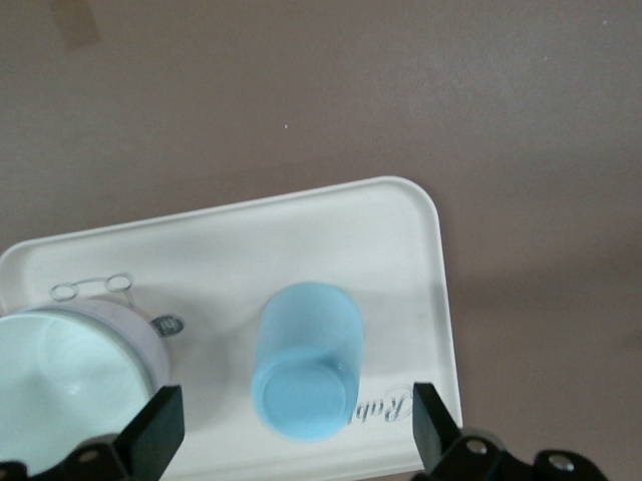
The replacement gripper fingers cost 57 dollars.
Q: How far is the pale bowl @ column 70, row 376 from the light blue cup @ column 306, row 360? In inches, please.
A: 7.5 inches
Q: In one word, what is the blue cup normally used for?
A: Drinking
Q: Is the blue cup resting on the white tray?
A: Yes, the blue cup is on the white tray.
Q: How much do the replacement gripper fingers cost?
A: 57 dollars
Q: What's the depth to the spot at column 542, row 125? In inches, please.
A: 10.0 inches
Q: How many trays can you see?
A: Just one
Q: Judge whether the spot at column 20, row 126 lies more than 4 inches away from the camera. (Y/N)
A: Y
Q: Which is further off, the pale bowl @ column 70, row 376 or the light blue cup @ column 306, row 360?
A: The pale bowl
